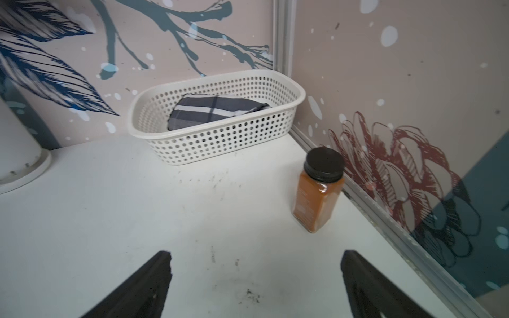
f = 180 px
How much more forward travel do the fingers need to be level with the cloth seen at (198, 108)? 36.5 cm
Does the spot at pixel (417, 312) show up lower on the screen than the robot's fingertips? yes
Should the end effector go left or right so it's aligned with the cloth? left
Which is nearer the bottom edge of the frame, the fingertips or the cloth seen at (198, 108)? the fingertips
